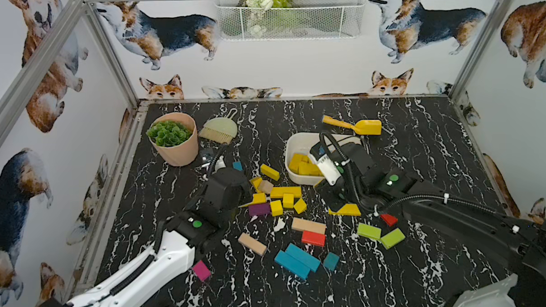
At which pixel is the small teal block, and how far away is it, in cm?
(331, 260), 85.7 cm
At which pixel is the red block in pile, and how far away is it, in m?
(308, 236), 0.904 m
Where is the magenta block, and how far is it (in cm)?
(200, 269), 85.8 cm
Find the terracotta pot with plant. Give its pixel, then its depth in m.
(175, 136), 0.975 m
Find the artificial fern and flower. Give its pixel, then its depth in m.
(267, 1), 0.828 m
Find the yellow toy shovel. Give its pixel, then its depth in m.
(364, 127), 1.153 m
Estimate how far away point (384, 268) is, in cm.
86.0
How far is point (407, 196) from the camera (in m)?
0.57
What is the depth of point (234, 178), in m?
0.63
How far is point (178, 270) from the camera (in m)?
0.54
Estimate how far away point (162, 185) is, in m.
1.02
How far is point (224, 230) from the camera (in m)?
0.61
